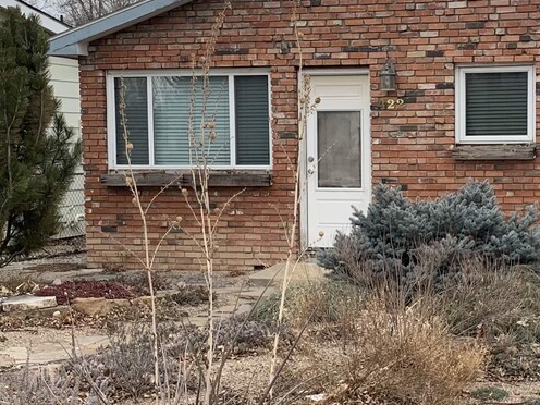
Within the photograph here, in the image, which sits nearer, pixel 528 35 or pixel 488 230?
pixel 488 230

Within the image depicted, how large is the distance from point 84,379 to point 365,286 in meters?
2.90

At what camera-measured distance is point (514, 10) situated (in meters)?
12.5

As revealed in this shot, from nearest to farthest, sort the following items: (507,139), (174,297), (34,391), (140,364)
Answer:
(34,391)
(140,364)
(174,297)
(507,139)

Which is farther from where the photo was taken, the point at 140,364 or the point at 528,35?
the point at 528,35

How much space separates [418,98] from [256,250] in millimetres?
2758

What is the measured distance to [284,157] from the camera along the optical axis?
526 inches

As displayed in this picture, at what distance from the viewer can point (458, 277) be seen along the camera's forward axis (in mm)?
8459

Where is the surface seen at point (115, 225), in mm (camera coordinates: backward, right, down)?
(-13952, -1983, 303)

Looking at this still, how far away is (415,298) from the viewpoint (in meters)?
8.24

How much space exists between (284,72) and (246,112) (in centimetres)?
76

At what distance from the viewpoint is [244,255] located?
44.4 ft

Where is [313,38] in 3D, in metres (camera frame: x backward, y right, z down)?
(-13.16, 0.52, -1.99)

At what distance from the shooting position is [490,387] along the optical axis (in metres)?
6.95

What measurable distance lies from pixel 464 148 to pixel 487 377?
19.0 feet

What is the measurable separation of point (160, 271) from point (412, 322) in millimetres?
7149

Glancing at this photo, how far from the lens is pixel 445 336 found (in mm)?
7068

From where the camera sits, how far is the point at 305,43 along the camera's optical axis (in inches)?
517

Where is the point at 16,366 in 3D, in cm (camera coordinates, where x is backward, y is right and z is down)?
(-755, -177, 114)

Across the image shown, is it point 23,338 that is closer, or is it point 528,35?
point 23,338

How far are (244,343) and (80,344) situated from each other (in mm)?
1301

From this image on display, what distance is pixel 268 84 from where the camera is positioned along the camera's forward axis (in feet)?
44.1

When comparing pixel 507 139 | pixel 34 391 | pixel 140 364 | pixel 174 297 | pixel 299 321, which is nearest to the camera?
pixel 34 391
